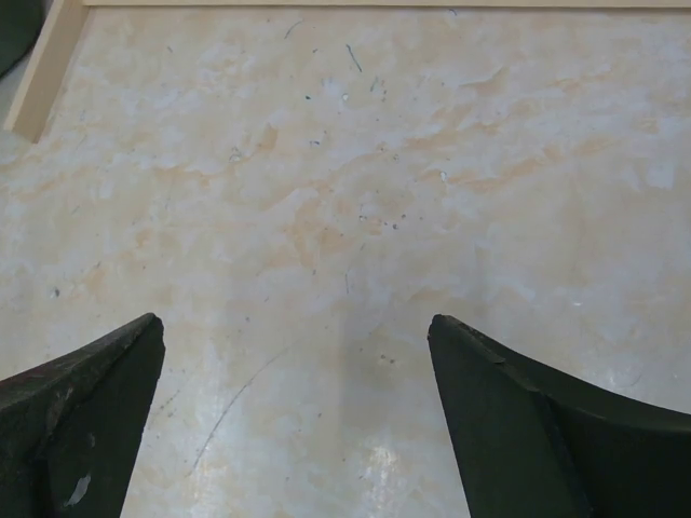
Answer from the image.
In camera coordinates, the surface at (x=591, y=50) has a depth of 26.6 centimeters.
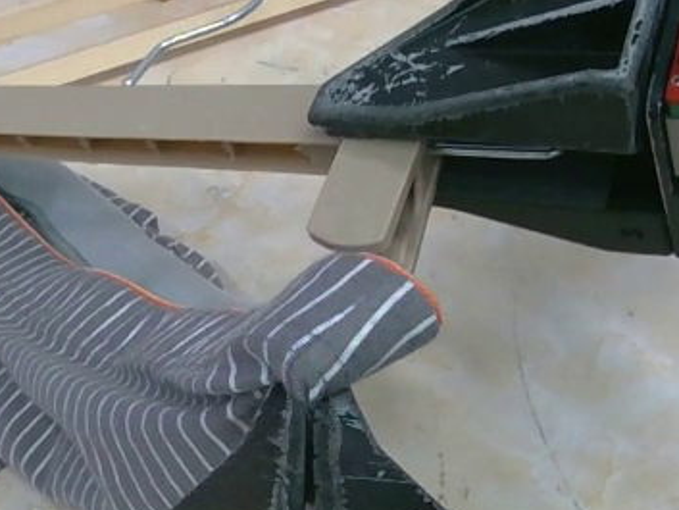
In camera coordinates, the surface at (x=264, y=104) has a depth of 22.8 centimeters.
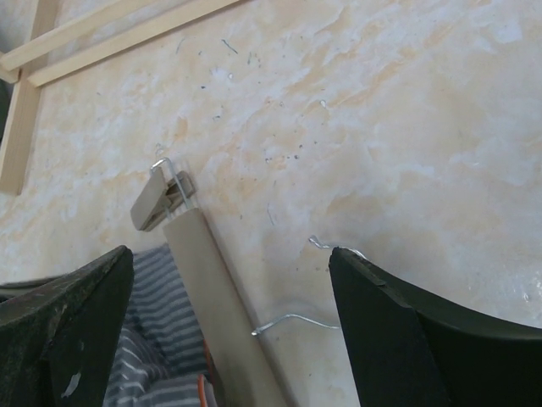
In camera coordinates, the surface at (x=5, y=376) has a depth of 6.3 centimeters.
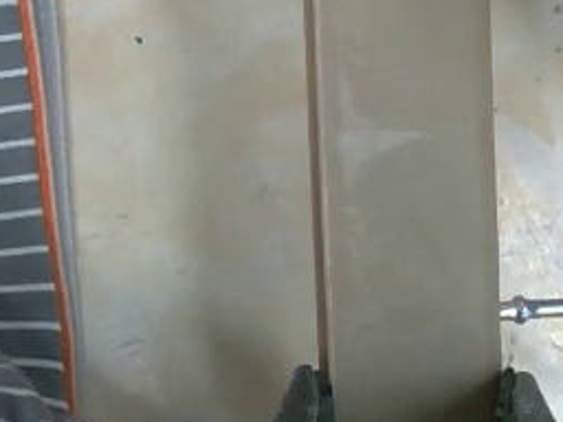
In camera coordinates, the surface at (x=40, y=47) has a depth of 20.1 centimeters.
